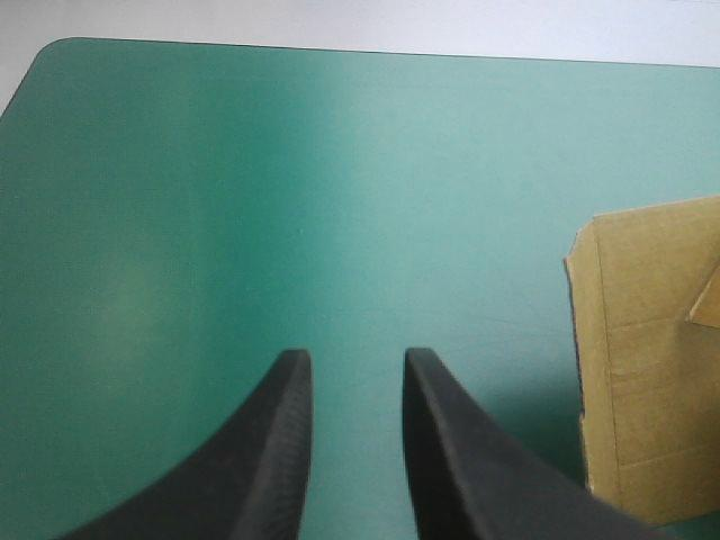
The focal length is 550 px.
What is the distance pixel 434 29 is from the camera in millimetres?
613

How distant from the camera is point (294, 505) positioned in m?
0.10

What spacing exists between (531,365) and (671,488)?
0.327 ft

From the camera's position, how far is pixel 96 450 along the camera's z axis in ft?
1.07

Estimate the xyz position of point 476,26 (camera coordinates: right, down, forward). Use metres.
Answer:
(0.134, -0.240, 0.621)

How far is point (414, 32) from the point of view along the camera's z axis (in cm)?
61.0

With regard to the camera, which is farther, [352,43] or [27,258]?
[352,43]

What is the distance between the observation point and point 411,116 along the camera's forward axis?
0.52 metres

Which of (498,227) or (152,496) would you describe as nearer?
(152,496)

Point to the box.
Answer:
[653,360]

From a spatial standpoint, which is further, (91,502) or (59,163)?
(59,163)

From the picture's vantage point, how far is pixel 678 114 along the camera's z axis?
0.54 metres

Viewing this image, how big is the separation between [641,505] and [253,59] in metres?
0.49

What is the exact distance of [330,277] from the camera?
0.41 metres

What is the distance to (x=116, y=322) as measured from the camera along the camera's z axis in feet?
1.24

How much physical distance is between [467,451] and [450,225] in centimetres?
37.1

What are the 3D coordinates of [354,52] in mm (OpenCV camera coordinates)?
(-1, -199, 582)

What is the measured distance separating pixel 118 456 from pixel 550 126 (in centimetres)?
44.0
